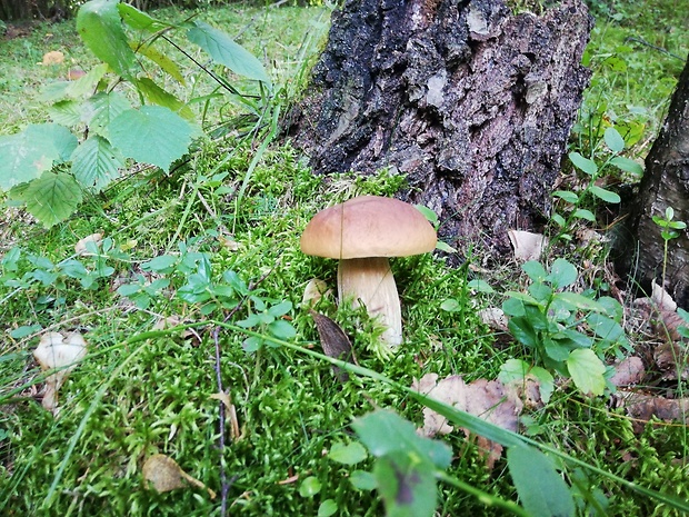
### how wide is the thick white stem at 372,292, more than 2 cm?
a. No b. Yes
b

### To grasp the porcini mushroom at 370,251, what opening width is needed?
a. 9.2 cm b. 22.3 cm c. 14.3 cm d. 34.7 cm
a

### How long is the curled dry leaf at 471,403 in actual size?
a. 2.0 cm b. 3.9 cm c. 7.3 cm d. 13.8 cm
c

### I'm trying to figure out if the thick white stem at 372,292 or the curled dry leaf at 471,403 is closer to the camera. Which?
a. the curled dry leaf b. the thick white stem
a

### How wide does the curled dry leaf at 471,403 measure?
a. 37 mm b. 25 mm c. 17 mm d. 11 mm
a

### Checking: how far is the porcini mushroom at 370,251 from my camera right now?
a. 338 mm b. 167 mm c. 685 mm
a

